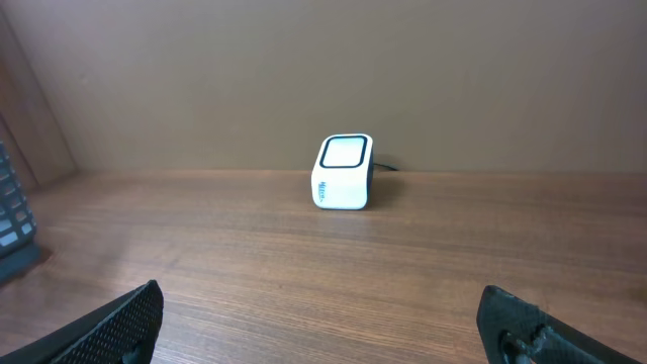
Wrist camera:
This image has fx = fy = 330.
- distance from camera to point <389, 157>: 62.1cm
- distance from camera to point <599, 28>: 43.9cm
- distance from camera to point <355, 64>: 56.7cm
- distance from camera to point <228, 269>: 42.3cm
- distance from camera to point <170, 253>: 47.5cm
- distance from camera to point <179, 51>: 66.9cm
